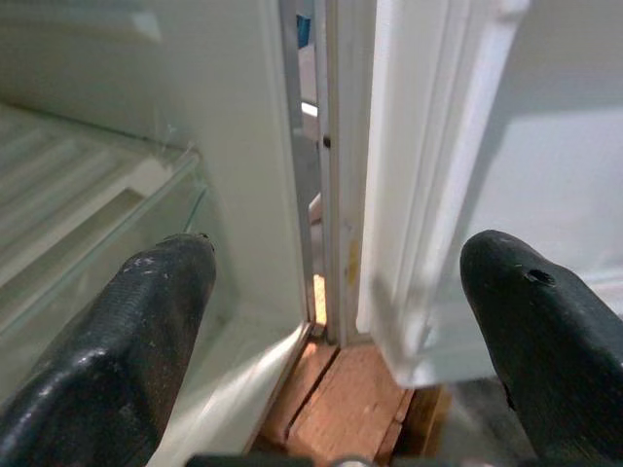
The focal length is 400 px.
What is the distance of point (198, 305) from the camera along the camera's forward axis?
0.293 feet

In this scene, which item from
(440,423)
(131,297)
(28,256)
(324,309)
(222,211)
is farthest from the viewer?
(440,423)

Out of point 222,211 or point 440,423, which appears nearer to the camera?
point 222,211

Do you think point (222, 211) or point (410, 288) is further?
point (222, 211)

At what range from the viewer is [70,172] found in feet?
0.83

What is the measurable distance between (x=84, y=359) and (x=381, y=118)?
0.21 m

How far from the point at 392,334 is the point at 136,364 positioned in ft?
0.98

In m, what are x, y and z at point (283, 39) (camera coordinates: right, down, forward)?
(-0.016, -0.113, 0.231)

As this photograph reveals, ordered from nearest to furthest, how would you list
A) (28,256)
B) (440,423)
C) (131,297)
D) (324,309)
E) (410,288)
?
(131,297), (28,256), (410,288), (324,309), (440,423)

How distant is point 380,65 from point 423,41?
0.04m

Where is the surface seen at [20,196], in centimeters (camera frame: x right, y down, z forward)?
(-17.5, -2.2, 23.6)

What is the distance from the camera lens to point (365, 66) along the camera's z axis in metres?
0.22

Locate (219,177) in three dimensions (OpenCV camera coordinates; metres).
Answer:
(-0.077, -0.045, 0.328)

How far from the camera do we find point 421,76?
0.602 ft

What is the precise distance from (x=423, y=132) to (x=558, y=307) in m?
0.14

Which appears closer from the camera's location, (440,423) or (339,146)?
(339,146)

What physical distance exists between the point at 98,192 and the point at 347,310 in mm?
260

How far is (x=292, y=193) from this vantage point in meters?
0.32

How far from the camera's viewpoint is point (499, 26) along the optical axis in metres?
0.13

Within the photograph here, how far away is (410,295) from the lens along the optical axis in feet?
0.90

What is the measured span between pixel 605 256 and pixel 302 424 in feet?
1.11

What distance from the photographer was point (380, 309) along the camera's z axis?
0.36 m

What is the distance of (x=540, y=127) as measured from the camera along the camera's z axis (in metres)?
0.25
